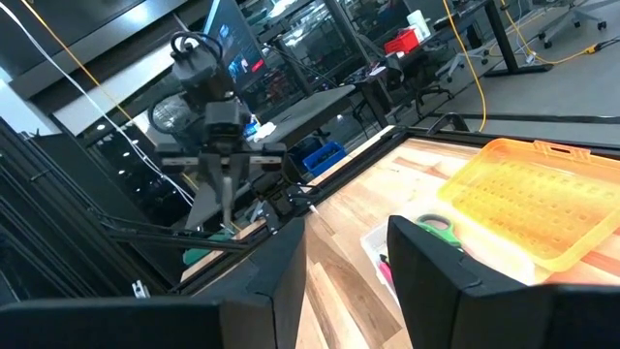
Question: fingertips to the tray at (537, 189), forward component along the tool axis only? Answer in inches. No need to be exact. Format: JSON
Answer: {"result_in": 10}

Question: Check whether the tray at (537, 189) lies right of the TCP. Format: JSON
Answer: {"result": true}

